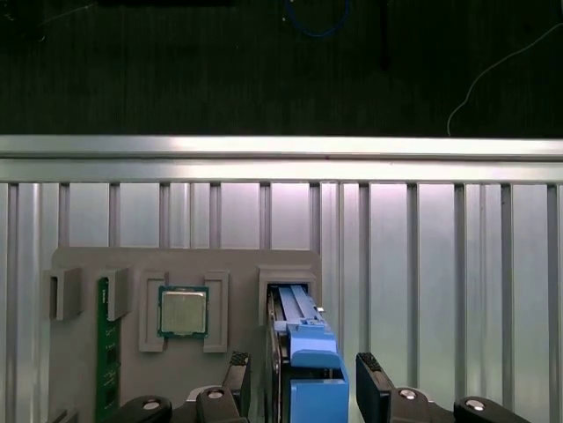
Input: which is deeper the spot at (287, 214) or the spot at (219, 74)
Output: spot at (219, 74)
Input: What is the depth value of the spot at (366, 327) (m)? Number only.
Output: 0.277
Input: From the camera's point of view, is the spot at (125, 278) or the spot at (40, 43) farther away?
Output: spot at (40, 43)
